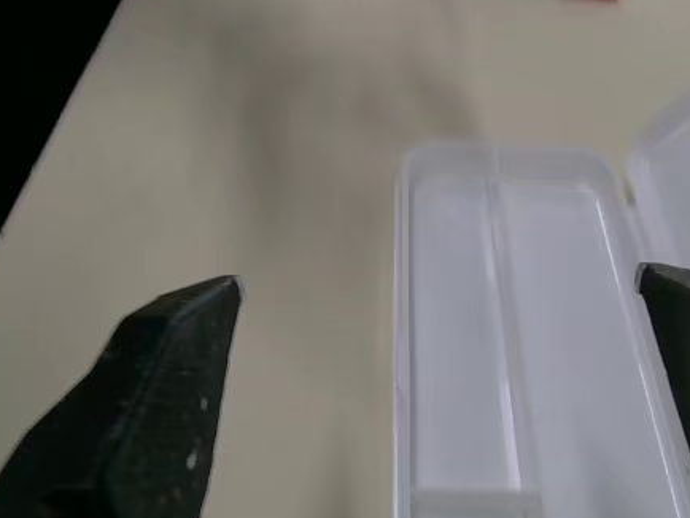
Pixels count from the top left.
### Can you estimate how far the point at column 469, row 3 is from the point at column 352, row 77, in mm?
90 mm or so.

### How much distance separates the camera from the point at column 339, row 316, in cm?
Approximately 23 cm.

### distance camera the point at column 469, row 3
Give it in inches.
I'd estimate 13 in.

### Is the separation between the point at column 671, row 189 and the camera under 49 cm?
yes

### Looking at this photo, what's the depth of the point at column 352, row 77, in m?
I'd say 0.30 m.

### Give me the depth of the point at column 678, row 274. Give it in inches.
Estimated at 4 in.

